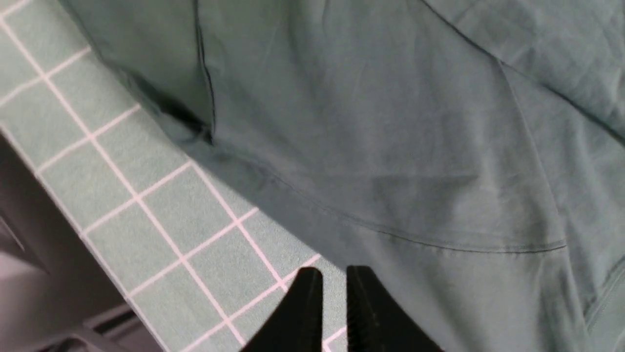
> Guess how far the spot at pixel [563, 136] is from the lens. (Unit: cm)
about 30.4 cm
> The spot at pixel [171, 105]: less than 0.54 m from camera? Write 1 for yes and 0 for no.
1
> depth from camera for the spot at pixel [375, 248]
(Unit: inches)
about 11.4 in
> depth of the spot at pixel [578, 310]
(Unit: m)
about 0.301 m
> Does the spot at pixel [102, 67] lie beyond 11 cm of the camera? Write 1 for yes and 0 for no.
1
